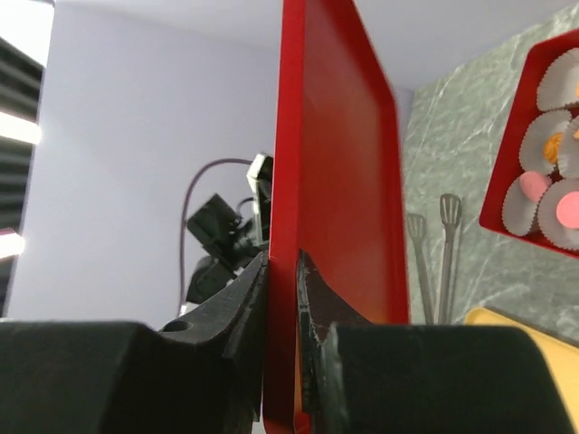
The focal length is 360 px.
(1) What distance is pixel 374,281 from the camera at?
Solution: 24.7 centimetres.
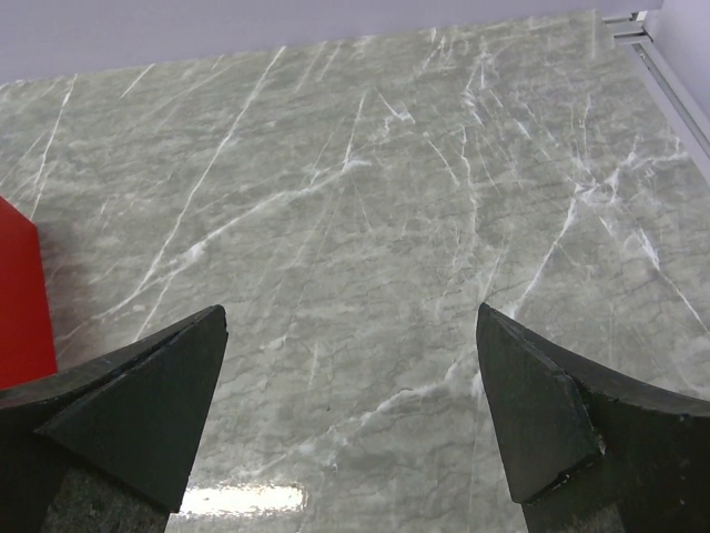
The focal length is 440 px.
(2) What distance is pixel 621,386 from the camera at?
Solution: 8.0 centimetres.
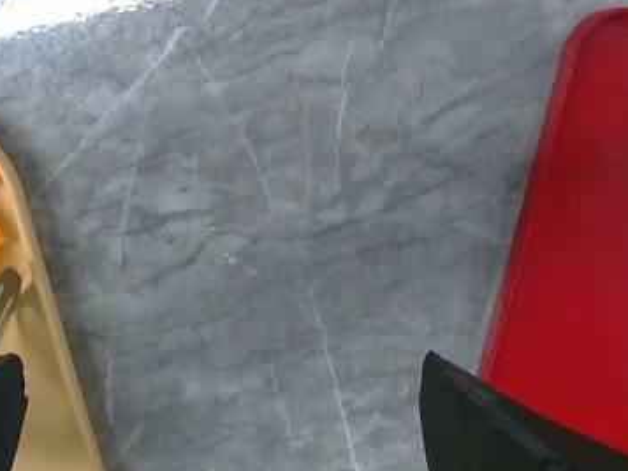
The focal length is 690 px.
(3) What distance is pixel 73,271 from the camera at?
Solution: 25.9 centimetres.
